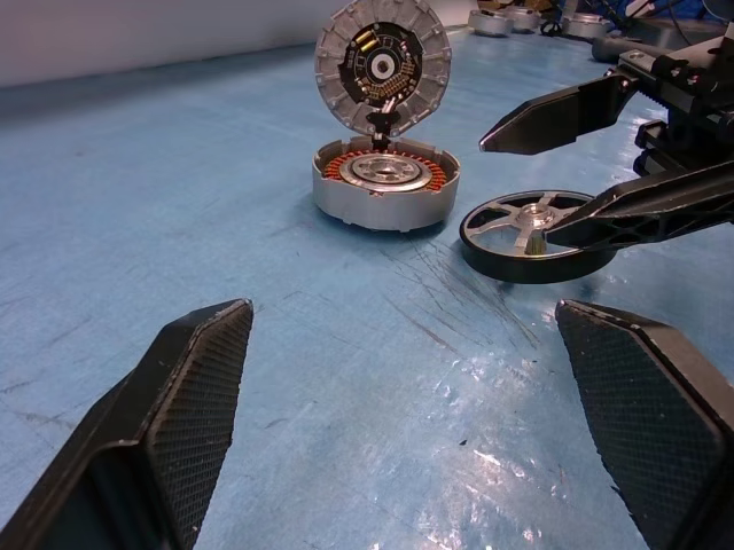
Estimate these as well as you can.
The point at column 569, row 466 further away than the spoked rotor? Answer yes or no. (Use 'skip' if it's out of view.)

no

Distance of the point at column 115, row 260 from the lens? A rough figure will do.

About 248 millimeters.

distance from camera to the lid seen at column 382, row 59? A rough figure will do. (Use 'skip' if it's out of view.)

300 millimeters, roughly.

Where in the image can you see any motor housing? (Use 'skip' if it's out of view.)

column 387, row 185

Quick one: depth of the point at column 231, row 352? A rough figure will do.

Somewhere near 91 millimeters.

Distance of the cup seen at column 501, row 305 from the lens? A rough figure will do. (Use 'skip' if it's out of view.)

skip

